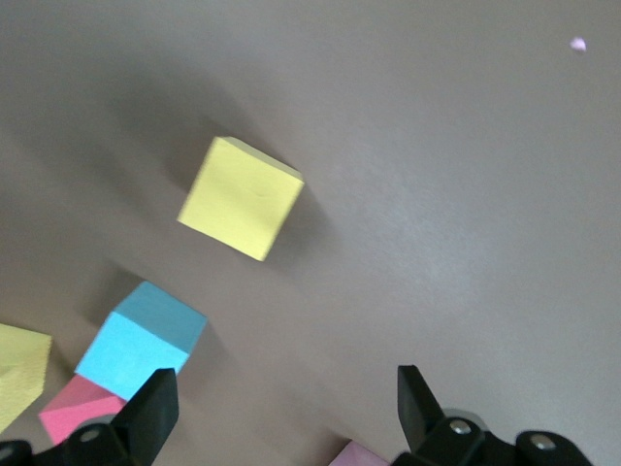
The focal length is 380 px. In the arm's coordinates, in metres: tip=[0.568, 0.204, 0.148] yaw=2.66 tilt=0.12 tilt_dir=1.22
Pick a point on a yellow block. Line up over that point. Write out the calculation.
Yellow block: pixel (243, 196)
Going straight down, the gripper lands at: (294, 262)
Gap right in the picture ≈ -0.030 m
Gap up in the picture ≈ 0.063 m
Picture right, in the arm's axes = (cos(yaw), sin(yaw)) = (cos(2.66), sin(2.66)) = (-0.886, 0.463)
Picture up, in the arm's axes = (-sin(yaw), cos(yaw)) = (-0.463, -0.886)
Move = gap right · picture right + gap up · picture up = -0.030 · (-0.886, 0.463) + 0.063 · (-0.463, -0.886) = (-0.003, -0.070) m
Goal = tip + move = (0.568, 0.204) + (-0.003, -0.070) = (0.565, 0.134) m
Distance to move = √((-0.003)² + (-0.070)²) = 0.070 m
Lined up before the move (within 0.02 m)? 0.070 ≥ 0.02, so no
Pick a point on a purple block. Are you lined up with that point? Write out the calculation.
Purple block: pixel (354, 451)
Going straight down, the gripper lands at: (294, 262)
Gap right in the picture ≈ 0.052 m
Gap up in the picture ≈ -0.187 m
Picture right, in the arm's axes = (cos(yaw), sin(yaw)) = (cos(2.66), sin(2.66)) = (-0.886, 0.463)
Picture up, in the arm's axes = (-sin(yaw), cos(yaw)) = (-0.463, -0.886)
Move = gap right · picture right + gap up · picture up = 0.052 · (-0.886, 0.463) + (-0.187) · (-0.463, -0.886) = (0.041, 0.190) m
Goal = tip + move = (0.568, 0.204) + (0.041, 0.190) = (0.609, 0.394) m
Distance to move = √(0.041² + 0.190²) = 0.194 m
Lined up (within 0.02 m)? 0.194 ≥ 0.02, so no
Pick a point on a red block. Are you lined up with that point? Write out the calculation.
Red block: pixel (82, 400)
Going straight down, the gripper lands at: (294, 262)
Gap right in the picture ≈ -0.161 m
Gap up in the picture ≈ -0.090 m
Picture right, in the arm's axes = (cos(yaw), sin(yaw)) = (cos(2.66), sin(2.66)) = (-0.886, 0.463)
Picture up, in the arm's axes = (-sin(yaw), cos(yaw)) = (-0.463, -0.886)
Move = gap right · picture right + gap up · picture up = -0.161 · (-0.886, 0.463) + (-0.090) · (-0.463, -0.886) = (0.184, 0.005) m
Goal = tip + move = (0.568, 0.204) + (0.184, 0.005) = (0.752, 0.209) m
Distance to move = √(0.184² + 0.005²) = 0.184 m
Lined up (within 0.02 m)? 0.184 ≥ 0.02, so no
